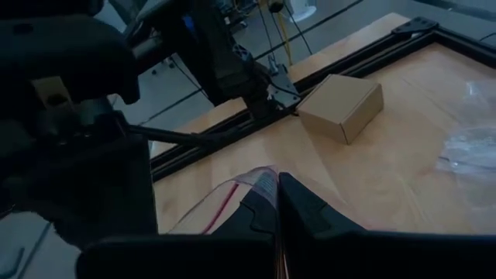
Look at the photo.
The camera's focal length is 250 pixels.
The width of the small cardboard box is 12.1 cm.
